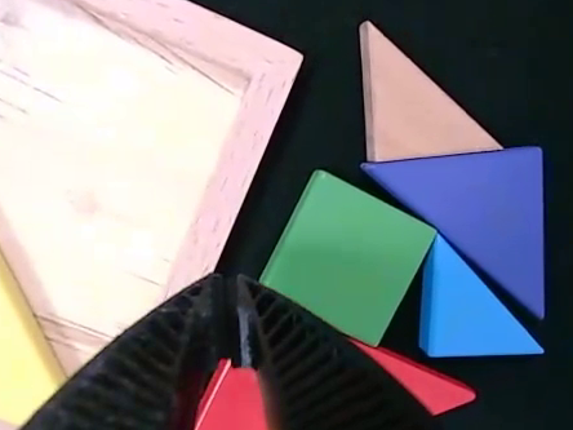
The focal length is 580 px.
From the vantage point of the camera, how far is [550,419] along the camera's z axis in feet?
0.59

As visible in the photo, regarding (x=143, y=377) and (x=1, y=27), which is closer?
(x=143, y=377)

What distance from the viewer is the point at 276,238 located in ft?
0.53

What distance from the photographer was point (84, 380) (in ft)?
0.32

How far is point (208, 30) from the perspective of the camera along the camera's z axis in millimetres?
144

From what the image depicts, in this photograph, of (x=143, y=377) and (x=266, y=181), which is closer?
(x=143, y=377)

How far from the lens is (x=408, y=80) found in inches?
6.15

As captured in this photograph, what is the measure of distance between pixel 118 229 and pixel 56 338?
0.03 metres

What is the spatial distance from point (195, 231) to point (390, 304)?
0.184 feet

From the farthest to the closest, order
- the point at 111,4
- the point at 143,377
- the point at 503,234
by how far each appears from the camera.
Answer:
the point at 503,234, the point at 111,4, the point at 143,377

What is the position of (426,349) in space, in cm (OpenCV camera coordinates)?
(3.9, 3.8, 16.6)

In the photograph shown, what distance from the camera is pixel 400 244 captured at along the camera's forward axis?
15.8 cm

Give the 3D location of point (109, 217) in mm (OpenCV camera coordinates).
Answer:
(-46, 1, 151)

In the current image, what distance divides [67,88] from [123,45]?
17 mm

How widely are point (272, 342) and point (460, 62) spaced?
96 millimetres

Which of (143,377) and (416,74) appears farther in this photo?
(416,74)

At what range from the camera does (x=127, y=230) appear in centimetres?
15.2

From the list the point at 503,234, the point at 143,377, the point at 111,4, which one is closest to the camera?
the point at 143,377

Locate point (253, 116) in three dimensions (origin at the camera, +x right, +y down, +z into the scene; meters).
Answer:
(-0.008, -0.025, 0.150)

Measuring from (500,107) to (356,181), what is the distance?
0.04 meters

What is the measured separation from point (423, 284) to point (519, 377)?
4.3 cm

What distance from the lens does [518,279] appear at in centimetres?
16.7

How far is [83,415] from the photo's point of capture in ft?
0.29
